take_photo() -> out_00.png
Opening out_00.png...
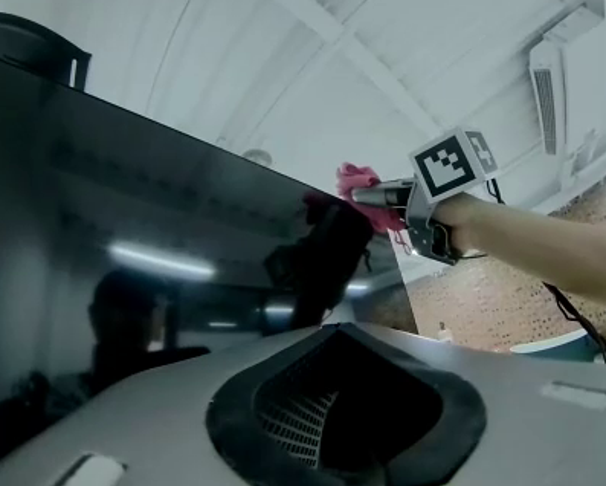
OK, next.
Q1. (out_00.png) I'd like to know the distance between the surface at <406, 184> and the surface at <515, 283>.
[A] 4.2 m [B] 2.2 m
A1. [A] 4.2 m

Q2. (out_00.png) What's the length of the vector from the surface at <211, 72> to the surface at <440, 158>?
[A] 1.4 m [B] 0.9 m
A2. [A] 1.4 m

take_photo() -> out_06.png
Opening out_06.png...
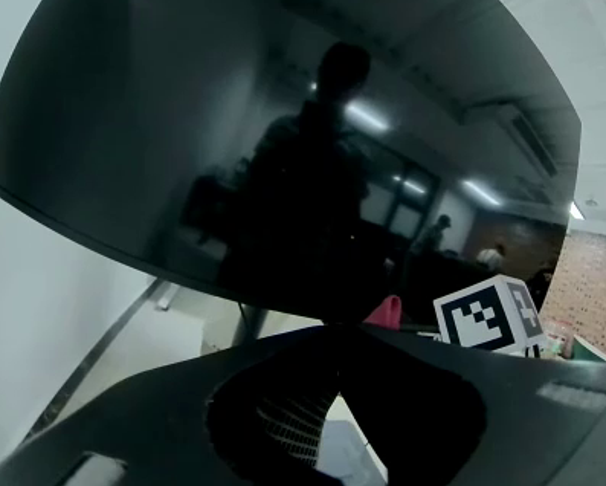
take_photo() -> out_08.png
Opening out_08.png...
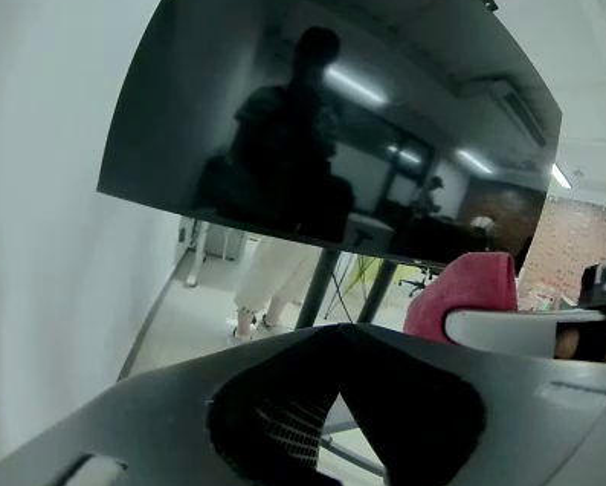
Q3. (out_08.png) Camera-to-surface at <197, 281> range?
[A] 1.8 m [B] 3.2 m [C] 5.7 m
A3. [A] 1.8 m

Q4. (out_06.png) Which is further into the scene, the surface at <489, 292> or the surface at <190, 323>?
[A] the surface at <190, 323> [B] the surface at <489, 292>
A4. [A] the surface at <190, 323>

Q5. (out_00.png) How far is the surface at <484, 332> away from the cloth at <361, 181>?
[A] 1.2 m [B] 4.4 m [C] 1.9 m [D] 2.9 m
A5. [B] 4.4 m

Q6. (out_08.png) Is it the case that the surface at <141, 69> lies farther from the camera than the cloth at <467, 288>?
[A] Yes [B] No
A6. [A] Yes

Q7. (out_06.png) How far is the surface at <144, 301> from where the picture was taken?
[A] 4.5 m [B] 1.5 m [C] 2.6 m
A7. [B] 1.5 m

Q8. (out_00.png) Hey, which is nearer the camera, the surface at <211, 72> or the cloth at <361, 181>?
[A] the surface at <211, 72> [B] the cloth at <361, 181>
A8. [B] the cloth at <361, 181>

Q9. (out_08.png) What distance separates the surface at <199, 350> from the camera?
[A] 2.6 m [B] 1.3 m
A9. [B] 1.3 m

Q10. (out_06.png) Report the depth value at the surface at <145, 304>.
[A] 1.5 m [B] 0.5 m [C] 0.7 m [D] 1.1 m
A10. [A] 1.5 m

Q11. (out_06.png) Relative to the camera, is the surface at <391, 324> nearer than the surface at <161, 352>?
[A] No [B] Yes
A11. [B] Yes

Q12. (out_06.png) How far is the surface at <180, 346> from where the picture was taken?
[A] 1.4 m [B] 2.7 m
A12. [A] 1.4 m

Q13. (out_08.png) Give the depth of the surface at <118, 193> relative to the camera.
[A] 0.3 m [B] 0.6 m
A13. [A] 0.3 m

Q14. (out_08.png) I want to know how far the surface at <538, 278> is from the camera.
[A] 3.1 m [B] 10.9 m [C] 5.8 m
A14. [A] 3.1 m

